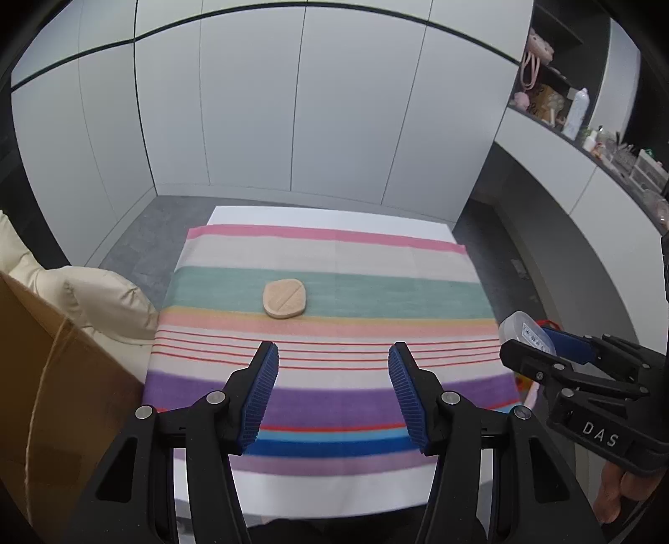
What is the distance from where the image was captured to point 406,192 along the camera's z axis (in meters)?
1.189

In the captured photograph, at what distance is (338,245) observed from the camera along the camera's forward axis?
0.474 m

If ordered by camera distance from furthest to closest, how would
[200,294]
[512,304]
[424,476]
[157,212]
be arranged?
1. [157,212]
2. [512,304]
3. [200,294]
4. [424,476]

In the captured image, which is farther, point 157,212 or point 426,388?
point 157,212

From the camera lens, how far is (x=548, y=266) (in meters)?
1.091

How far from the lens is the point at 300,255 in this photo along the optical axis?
0.446 metres

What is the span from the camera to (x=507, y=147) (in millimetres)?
784

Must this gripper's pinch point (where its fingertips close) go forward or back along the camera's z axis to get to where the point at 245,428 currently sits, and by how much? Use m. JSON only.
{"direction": "back", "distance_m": 0.063}

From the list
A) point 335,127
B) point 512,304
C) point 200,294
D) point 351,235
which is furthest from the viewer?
point 512,304

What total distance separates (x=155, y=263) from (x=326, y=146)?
94.3 cm

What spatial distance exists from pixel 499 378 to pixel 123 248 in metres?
1.531

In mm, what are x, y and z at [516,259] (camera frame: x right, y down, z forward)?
(1149, -149, 1308)

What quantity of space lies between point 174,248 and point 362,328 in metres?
1.047

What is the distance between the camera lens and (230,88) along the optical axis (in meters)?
0.828

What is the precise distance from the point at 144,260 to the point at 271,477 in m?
1.147

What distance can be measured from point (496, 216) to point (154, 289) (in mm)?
2164

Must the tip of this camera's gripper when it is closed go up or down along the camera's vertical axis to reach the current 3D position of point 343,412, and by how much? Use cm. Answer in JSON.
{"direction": "down", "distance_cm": 12.4}

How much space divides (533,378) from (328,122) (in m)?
1.140

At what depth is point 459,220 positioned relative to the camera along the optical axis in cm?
145.8

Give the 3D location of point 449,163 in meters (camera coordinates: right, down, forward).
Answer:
(0.551, -0.563, 1.028)

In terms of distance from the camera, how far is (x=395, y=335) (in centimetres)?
36.7

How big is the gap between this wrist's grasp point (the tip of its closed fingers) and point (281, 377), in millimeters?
206

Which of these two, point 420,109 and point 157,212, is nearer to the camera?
point 420,109

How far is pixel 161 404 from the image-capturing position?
250 mm

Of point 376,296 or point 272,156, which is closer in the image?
point 376,296

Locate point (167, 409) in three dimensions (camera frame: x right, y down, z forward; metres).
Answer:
(-0.210, 0.160, 0.249)

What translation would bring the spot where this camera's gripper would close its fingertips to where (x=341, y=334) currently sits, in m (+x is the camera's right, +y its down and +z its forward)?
(0.013, 0.038, 0.227)
